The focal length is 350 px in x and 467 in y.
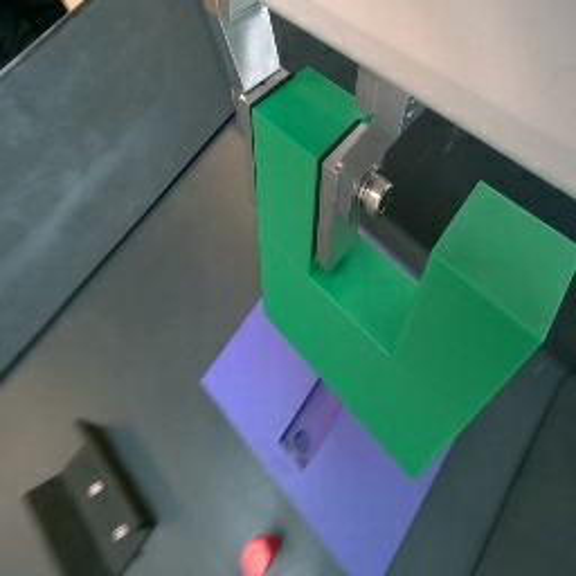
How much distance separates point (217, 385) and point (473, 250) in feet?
1.077

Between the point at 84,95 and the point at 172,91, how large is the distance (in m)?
0.121

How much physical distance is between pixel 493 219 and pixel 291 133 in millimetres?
65

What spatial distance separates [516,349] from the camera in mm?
89

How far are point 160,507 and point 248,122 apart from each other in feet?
1.253

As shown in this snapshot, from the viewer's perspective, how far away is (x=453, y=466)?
0.386 meters

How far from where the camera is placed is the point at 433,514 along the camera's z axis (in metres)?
0.374

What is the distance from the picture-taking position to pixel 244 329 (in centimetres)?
40.4

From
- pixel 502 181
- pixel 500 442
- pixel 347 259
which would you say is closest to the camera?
pixel 347 259

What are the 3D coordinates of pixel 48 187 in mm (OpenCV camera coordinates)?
(-319, -102, 475)

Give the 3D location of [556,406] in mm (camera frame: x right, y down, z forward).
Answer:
(306, 99, 387)

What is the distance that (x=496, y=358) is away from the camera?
95 mm

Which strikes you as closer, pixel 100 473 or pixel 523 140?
pixel 523 140

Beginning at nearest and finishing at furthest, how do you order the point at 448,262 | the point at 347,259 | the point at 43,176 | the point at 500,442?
the point at 448,262 < the point at 347,259 < the point at 500,442 < the point at 43,176

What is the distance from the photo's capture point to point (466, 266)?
93 mm

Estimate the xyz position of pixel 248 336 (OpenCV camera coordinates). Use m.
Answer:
(-0.038, 0.042, 0.401)

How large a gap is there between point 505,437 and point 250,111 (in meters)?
0.411

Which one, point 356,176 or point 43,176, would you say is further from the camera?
point 43,176

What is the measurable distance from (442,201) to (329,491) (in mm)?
289

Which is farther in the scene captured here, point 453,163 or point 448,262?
point 453,163

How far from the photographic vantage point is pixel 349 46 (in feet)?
0.259

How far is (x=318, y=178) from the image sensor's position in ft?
0.384

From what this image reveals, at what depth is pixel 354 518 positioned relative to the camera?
0.332 m
